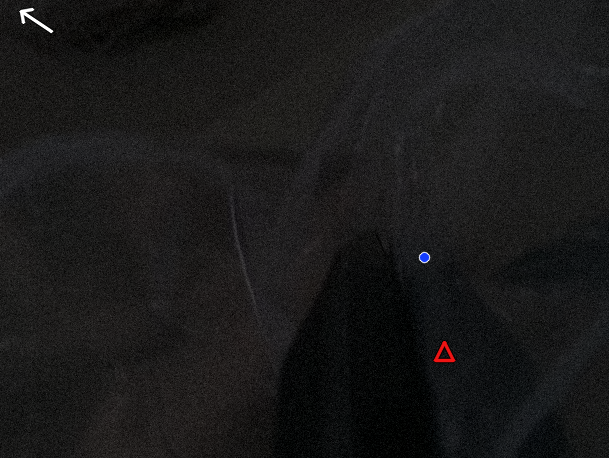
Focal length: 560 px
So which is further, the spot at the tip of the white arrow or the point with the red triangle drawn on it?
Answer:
spot at the tip of the white arrow
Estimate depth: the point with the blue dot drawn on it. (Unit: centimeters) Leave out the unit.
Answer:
8.0
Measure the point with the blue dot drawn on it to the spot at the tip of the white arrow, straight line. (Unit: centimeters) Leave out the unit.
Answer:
37.4
